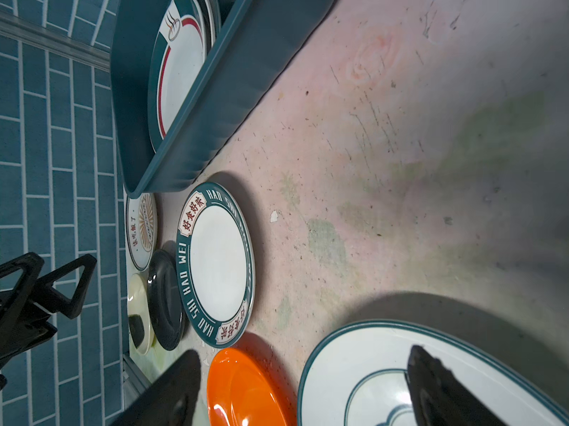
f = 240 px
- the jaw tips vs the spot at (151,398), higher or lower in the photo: Higher.
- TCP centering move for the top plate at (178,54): 15.7cm left, 13.3cm up.
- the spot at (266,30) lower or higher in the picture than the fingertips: Higher.
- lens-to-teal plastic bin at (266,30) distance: 16.5cm.
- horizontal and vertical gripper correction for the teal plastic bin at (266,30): 2.0cm left, 12.4cm up.
